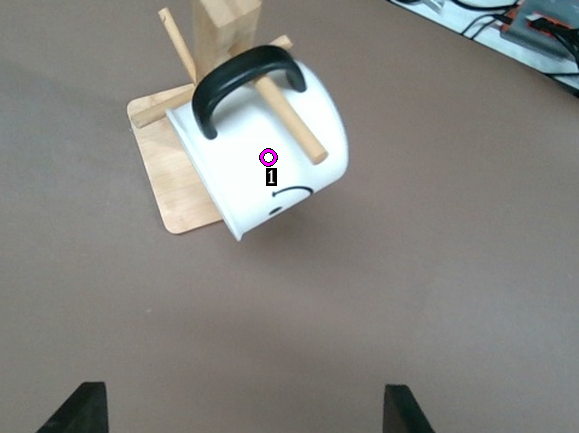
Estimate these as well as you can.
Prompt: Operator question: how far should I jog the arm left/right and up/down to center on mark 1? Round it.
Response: 1 cm to the right and 10 cm up

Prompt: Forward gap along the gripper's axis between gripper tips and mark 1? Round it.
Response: about 11 cm

